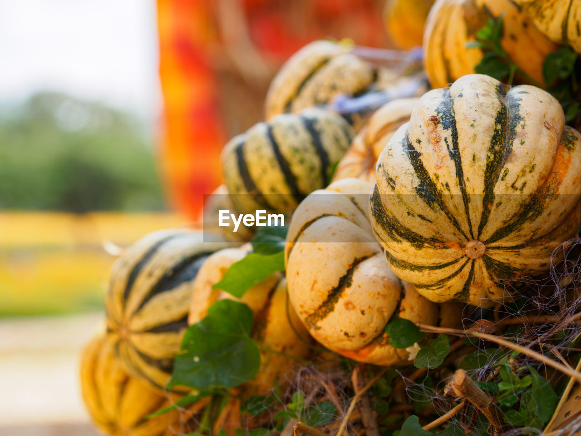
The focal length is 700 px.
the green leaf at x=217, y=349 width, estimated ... 0.046 meters
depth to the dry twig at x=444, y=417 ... 0.319 meters
